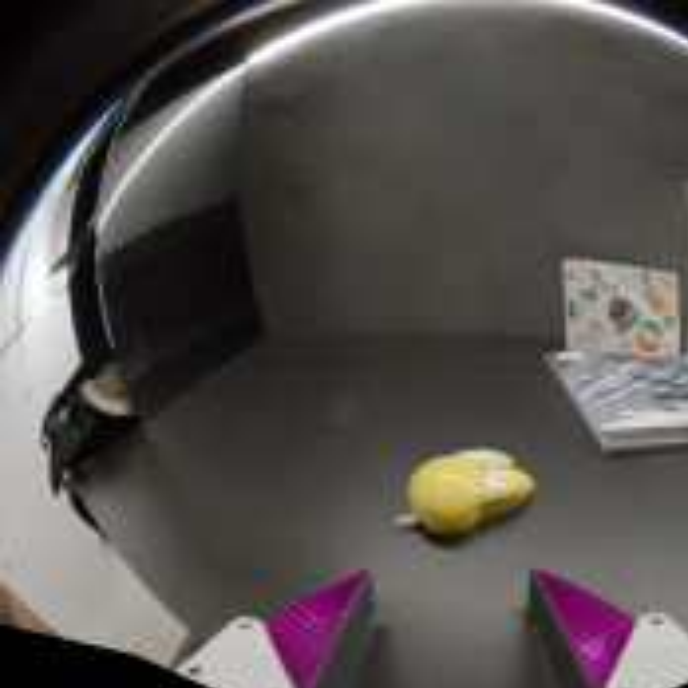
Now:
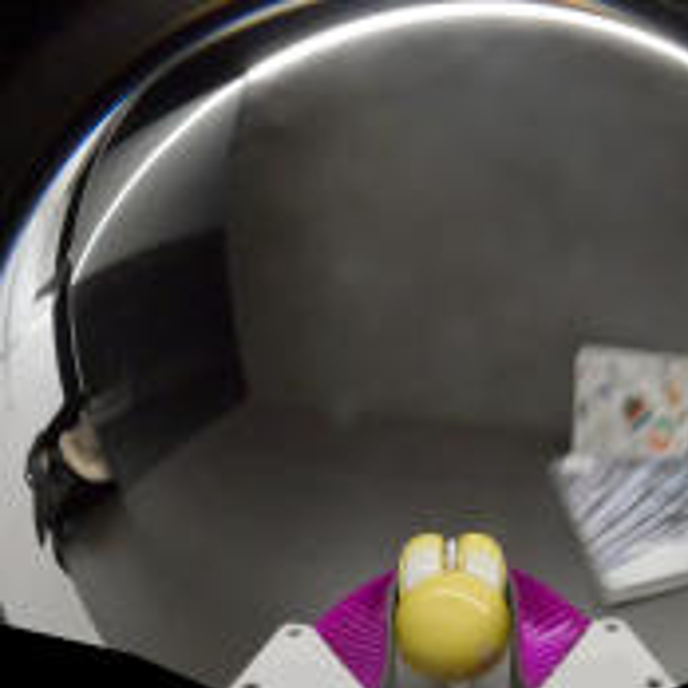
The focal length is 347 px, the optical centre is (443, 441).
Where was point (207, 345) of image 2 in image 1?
[225, 291]
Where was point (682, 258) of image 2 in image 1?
[652, 184]
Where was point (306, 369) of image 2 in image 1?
[319, 302]
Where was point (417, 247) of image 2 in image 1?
[416, 185]
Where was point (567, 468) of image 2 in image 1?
[562, 356]
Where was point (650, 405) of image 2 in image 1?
[636, 308]
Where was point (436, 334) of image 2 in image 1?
[438, 257]
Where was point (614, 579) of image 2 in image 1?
[609, 430]
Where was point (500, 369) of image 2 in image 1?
[497, 284]
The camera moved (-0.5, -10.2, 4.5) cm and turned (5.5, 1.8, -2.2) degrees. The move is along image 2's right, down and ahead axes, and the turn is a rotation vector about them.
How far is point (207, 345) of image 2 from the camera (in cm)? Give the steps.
In image 1: (225, 291)
Lens distortion: too large to triangulate
Depth ≈ 59.7 cm
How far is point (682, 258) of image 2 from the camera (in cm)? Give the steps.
In image 1: (652, 184)
Lens distortion: too large to triangulate
Depth ≈ 35.9 cm
